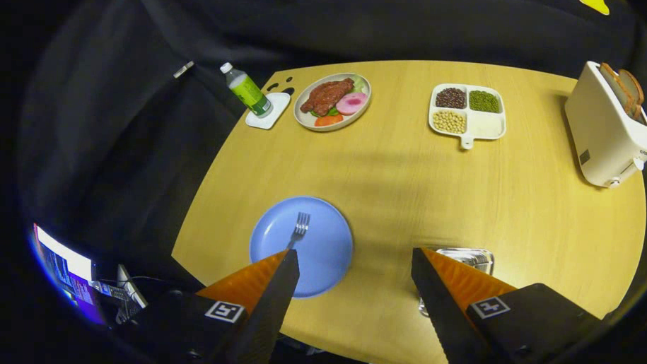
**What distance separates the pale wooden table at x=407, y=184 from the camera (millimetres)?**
Approximately 377 millimetres.

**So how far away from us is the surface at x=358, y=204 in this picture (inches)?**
Approximately 15.7 inches.

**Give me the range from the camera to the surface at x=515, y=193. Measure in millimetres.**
Approximately 281 millimetres.

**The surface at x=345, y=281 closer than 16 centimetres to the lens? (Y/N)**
N.

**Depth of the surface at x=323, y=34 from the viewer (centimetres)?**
Approximately 56.1 centimetres.

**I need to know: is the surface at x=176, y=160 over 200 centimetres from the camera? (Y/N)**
N.

